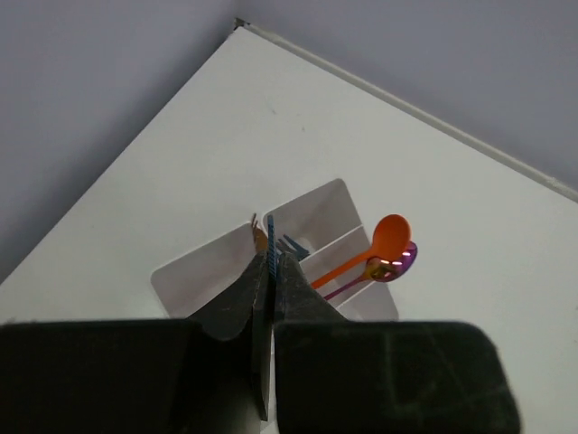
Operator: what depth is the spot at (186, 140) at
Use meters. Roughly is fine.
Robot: Close to 0.47 m.
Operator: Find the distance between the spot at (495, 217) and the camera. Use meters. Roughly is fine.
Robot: It's 0.53 m away.
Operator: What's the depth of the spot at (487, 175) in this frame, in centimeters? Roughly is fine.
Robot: Looks like 57 cm.
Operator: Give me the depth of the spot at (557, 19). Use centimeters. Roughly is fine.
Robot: I'd estimate 44 cm.
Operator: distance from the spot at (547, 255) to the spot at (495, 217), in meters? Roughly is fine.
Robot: Estimated: 0.09 m.
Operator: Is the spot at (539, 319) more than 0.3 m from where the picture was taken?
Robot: Yes
